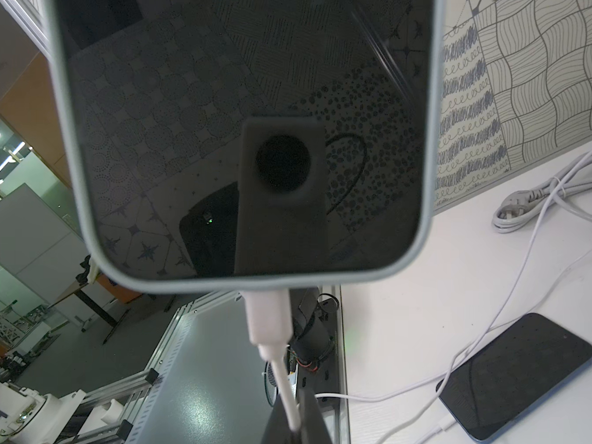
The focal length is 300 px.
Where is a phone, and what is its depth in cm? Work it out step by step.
Location: (508, 377)
Endpoints: (456, 419), (568, 330)
Size in pixels = sqrt((568 - 456)^2 + (419 - 330)^2) = 143 px
Physical size ≈ 14.7 cm
Depth = focal length * physical size / size in pixels = 300 * 14.7 / 143 = 30.8 cm
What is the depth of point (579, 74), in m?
0.53
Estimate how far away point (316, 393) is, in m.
0.44
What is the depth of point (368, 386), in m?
0.41
